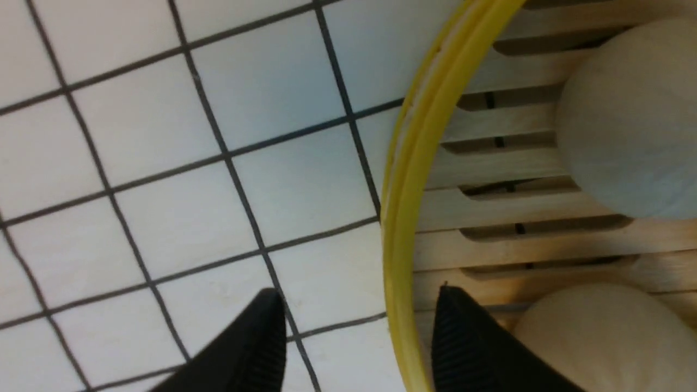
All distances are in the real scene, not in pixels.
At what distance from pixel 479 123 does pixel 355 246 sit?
2.34 inches

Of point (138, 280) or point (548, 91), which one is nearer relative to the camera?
point (548, 91)

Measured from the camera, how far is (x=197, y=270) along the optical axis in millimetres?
180

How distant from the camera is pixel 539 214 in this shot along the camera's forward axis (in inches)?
6.52

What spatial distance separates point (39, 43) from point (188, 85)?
51 millimetres

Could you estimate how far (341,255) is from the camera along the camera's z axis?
17.6 cm

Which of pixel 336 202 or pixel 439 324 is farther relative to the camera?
pixel 336 202

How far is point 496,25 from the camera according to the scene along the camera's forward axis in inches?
4.53

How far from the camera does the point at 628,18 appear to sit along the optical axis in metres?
0.15

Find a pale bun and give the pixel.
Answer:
(599, 338)

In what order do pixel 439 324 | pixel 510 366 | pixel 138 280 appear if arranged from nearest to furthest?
pixel 510 366 < pixel 439 324 < pixel 138 280

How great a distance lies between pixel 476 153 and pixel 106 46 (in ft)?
0.41

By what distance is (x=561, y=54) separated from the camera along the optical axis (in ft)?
0.49

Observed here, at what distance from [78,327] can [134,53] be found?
10.6 centimetres

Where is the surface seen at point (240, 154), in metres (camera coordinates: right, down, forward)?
(-0.037, -0.016, 0.168)

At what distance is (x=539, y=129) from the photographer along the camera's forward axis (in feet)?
0.52

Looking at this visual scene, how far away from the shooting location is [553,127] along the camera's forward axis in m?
0.16

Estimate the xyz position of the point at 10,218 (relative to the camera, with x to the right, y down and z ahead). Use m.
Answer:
(-0.123, 0.006, 0.179)
